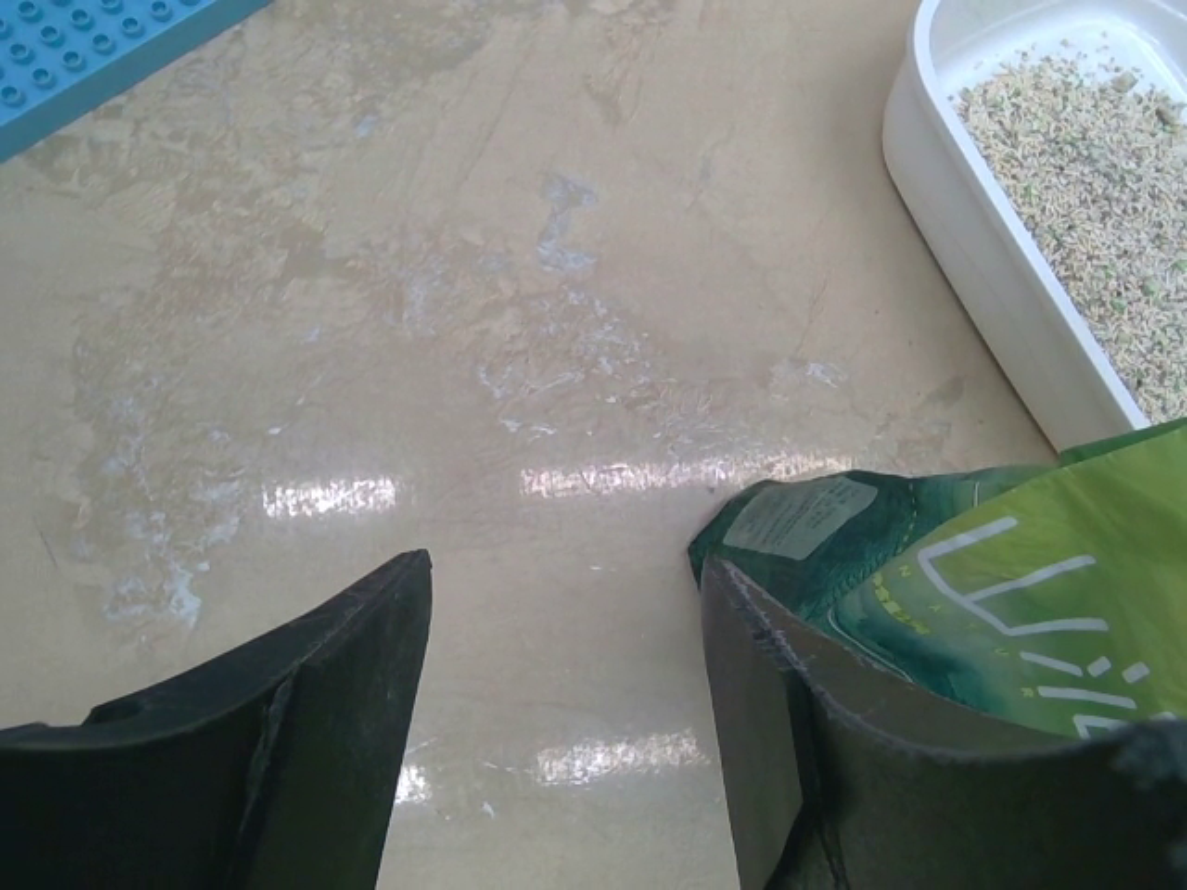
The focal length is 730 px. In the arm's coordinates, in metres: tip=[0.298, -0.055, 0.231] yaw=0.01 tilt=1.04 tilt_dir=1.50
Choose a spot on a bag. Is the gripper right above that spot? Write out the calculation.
Bag: pixel (963, 575)
Going straight down, the gripper lands at: (524, 582)
Gap right in the image ≈ 0.109 m
Gap up in the image ≈ 0.000 m
Image right, in the arm's axes = (cos(yaw), sin(yaw)) = (cos(0.01), sin(0.01)) = (1.000, 0.010)
Image up, in the arm's axes = (-sin(yaw), cos(yaw)) = (-0.010, 1.000)
Move = gap right * image right + gap up * image up = 0.109 * (1.000, 0.010) + 0.000 * (-0.010, 1.000) = (0.109, 0.001) m
New position = tip + move = (0.298, -0.055) + (0.109, 0.001) = (0.407, -0.054) m
Distance to move = sqrt(0.109^2 + 0.001^2) = 0.109 m
Lined up (within 0.02 m)? 0.109 >= 0.02, so no
